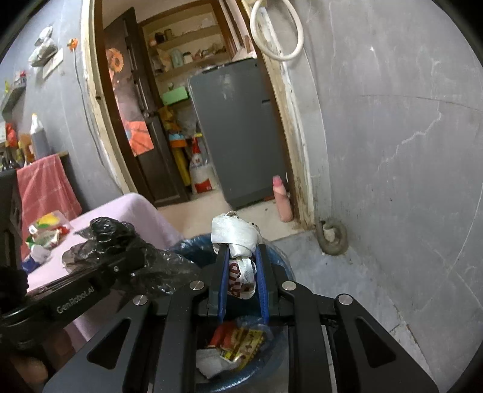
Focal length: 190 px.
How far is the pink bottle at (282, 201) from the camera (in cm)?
95.0
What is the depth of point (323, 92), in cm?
51.1
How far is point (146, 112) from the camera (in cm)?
120.6
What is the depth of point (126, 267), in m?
0.14
